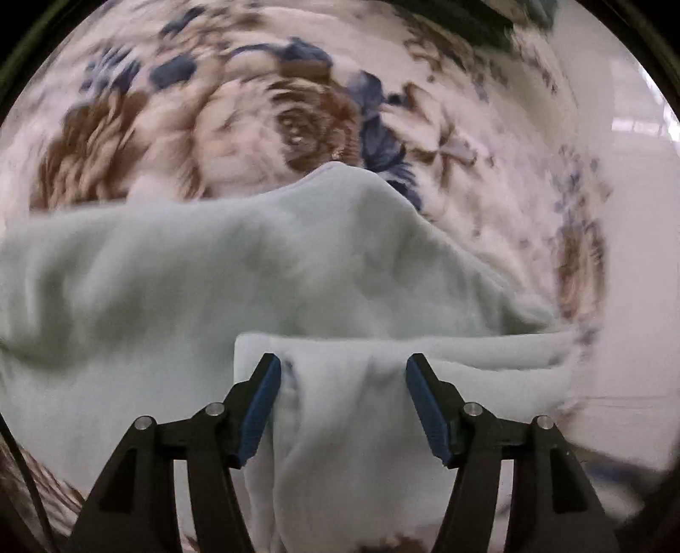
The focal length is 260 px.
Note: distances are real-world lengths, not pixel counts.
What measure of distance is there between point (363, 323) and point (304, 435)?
0.236ft

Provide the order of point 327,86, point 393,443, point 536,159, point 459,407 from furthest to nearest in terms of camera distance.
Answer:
point 536,159
point 327,86
point 393,443
point 459,407

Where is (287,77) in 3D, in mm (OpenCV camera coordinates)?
(-42, -159, 146)

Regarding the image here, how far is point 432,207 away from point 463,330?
0.096 m

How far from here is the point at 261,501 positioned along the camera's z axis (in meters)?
0.097

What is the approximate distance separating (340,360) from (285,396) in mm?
31

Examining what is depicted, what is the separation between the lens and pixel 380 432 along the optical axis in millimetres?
115

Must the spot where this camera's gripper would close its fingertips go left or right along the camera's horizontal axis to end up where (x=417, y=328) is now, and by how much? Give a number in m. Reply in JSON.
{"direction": "right", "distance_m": 0.048}

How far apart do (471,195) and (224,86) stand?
0.219 m

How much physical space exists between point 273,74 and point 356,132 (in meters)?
0.083

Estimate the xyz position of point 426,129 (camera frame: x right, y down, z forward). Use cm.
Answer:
(7.1, -13.4, 18.4)

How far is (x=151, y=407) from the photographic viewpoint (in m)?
0.109

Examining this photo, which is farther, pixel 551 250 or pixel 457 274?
pixel 551 250

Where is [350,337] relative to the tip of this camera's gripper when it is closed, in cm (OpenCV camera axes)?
(0.4, -0.6, 1.7)

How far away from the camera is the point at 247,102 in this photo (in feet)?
0.458

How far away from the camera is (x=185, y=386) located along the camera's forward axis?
117 mm

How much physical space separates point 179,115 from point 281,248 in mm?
130

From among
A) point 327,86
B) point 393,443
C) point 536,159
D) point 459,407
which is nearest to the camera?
point 459,407

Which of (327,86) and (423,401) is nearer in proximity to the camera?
(423,401)

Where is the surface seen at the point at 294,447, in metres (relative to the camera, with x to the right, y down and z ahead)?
(-0.022, 0.072, 0.100)

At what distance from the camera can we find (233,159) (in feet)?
0.463

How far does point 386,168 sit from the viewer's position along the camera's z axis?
0.175 m

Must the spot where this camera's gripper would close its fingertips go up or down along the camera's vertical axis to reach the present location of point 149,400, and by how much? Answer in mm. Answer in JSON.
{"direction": "down", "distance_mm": 30}

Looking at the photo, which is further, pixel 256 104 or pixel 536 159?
pixel 536 159

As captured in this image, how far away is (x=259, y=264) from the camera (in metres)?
0.130

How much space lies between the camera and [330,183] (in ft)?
0.463

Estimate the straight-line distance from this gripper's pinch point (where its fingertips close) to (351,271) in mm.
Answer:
46
